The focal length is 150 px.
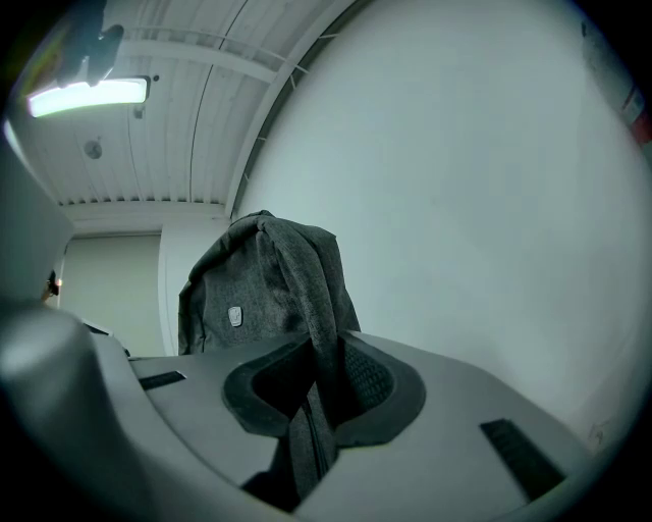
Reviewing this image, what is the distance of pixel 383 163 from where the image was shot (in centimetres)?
46.3

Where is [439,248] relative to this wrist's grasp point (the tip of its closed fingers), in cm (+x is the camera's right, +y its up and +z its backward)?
(31.0, 7.7, -25.1)

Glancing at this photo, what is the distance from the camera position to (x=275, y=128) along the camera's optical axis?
3.759 feet

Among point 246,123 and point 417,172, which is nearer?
point 417,172

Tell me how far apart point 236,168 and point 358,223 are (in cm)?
167.7

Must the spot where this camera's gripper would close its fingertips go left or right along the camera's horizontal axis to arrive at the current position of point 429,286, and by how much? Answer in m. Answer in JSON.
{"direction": "right", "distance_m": 0.295}

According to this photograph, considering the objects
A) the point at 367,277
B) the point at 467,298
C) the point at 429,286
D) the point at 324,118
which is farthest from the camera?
the point at 324,118

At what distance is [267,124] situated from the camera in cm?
118.5

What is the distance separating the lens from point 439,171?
0.34 meters

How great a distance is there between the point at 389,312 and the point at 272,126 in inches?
70.69

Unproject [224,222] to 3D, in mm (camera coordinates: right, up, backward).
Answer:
(-1621, 551, -2173)

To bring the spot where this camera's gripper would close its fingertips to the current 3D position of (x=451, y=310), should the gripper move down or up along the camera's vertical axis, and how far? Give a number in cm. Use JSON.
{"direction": "down", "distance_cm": 8.8}

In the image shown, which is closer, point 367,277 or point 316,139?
point 367,277

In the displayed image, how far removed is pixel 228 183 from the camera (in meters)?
1.79

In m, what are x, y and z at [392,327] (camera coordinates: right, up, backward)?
(0.220, -0.233, -0.460)

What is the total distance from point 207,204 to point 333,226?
2.40m

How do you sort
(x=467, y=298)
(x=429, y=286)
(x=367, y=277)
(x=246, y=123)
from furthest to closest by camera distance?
(x=246, y=123)
(x=367, y=277)
(x=429, y=286)
(x=467, y=298)

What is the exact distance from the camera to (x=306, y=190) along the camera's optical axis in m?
0.80

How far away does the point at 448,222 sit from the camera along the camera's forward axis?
33.5 cm

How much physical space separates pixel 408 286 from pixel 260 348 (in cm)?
45.2

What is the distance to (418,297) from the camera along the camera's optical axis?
0.40m

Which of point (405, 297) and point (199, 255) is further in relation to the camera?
point (199, 255)

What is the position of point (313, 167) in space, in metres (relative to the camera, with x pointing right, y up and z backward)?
(-0.068, 0.475, -0.749)

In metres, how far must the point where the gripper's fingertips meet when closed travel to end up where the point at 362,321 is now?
0.51

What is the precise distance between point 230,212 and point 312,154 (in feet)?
6.39

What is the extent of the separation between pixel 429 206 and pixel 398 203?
0.10m

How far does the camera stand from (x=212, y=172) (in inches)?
60.30
